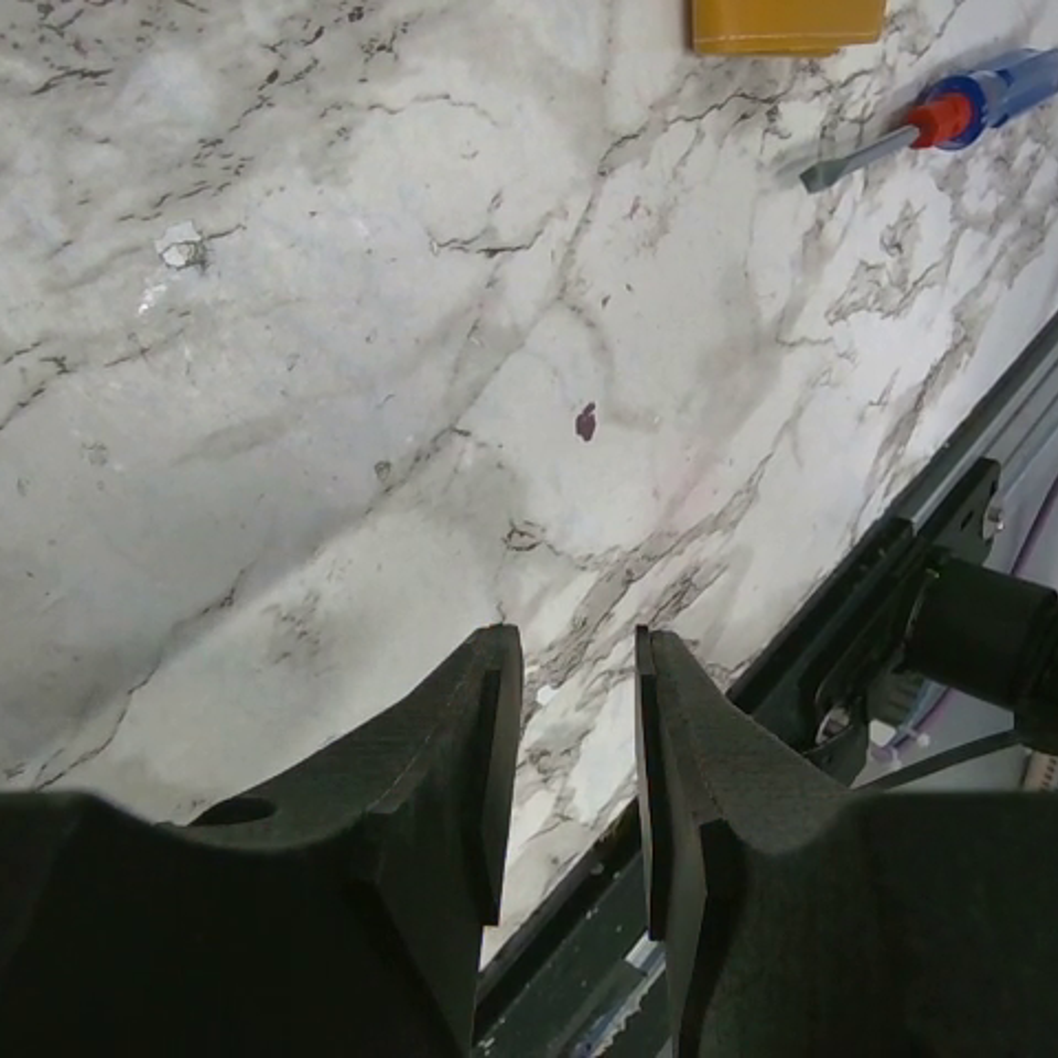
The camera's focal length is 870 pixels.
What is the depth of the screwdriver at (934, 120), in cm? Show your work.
Actual span ≈ 2.0 cm
Opposite edges: (922, 99), (950, 149)
Apparent span = √((950 - 922)² + (149 - 99)²) = 57 px
Distance = focal length × actual span / apparent span = 870 × 2.0 / 57 = 30.5 cm
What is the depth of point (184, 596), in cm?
15.2
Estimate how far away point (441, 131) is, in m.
0.163
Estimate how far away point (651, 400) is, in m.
0.237
